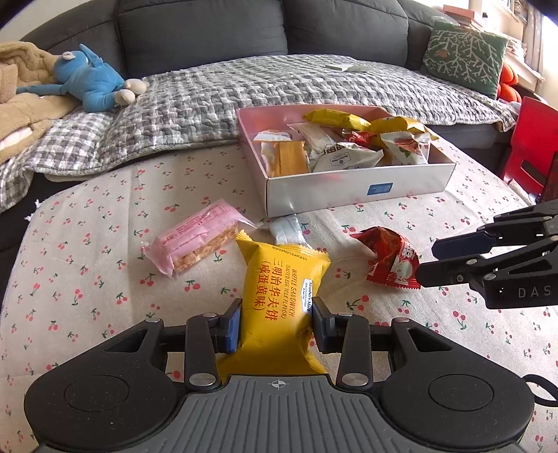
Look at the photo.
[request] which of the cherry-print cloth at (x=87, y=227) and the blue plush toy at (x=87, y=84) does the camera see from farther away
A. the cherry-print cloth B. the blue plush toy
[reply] B. the blue plush toy
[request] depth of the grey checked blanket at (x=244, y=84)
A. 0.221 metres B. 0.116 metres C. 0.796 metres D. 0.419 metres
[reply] D. 0.419 metres
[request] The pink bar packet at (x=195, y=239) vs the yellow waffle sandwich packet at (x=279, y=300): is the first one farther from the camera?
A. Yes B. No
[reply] A. Yes
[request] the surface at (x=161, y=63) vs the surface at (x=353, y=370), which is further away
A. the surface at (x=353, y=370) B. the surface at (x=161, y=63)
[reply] B. the surface at (x=161, y=63)
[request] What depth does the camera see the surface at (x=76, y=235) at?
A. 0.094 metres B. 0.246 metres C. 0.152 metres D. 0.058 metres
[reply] B. 0.246 metres
